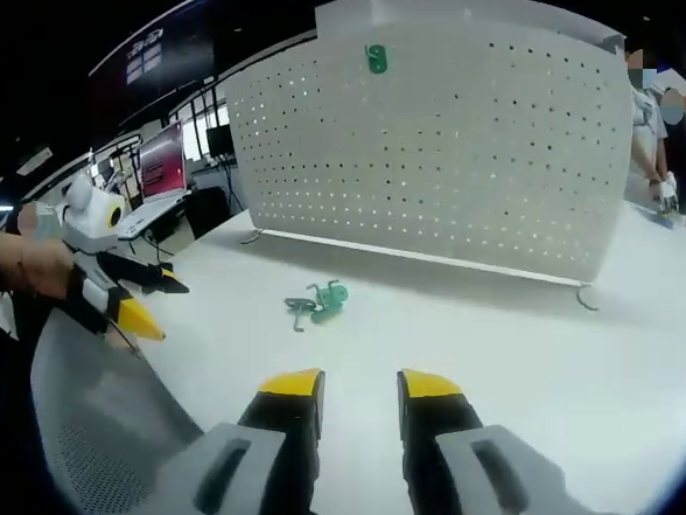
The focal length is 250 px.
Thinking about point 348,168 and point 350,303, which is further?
point 348,168

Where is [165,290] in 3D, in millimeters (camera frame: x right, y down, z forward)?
(-237, 43, 263)

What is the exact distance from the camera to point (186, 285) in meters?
0.423

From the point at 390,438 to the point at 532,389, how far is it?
6.10 inches

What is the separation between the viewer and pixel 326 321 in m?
0.309

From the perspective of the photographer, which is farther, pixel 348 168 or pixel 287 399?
pixel 348 168

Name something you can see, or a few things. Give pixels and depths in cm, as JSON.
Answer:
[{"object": "white table", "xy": [529, 354], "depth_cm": 20.7}, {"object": "green hook", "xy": [376, 57], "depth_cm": 25.4}, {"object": "pegboard", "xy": [459, 132], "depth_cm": 26.5}]

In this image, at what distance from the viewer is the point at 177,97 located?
0.490m

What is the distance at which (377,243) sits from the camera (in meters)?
0.426

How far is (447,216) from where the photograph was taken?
1.108 feet

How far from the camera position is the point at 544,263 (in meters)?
0.286

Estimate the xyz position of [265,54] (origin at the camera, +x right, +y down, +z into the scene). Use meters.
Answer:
(-1.356, -3.354, 2.910)

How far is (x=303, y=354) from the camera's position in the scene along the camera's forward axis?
269 mm

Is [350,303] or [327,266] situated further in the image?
[327,266]

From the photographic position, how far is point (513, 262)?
0.315 metres

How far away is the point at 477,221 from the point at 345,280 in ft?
0.714

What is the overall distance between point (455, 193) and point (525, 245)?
135 mm

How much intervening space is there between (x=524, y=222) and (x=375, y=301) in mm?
244
